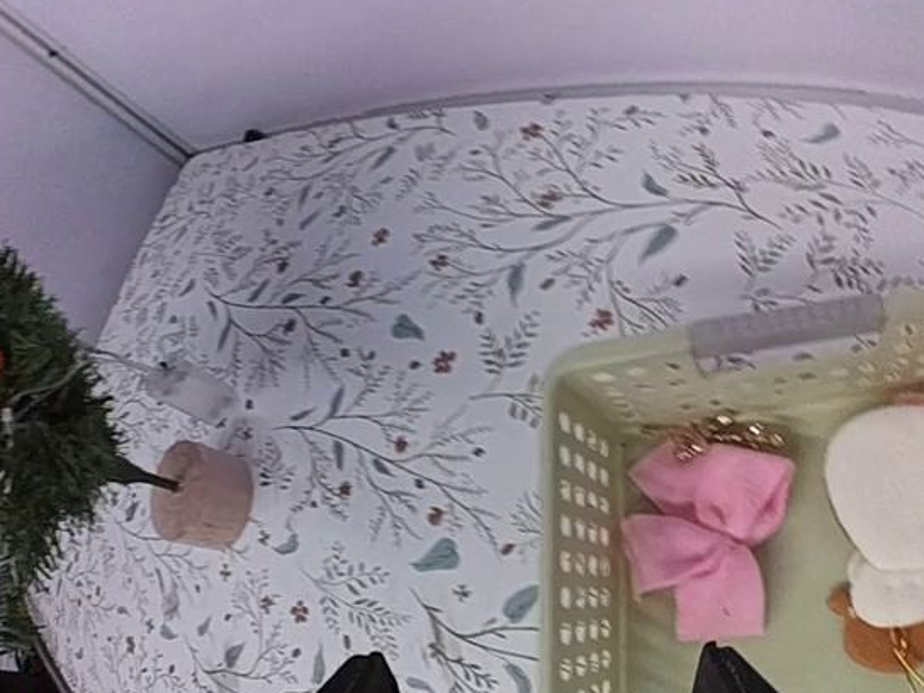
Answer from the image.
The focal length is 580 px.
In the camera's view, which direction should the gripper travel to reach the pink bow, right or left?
right
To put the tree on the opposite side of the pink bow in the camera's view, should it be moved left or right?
right
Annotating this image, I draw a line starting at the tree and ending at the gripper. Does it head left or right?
right
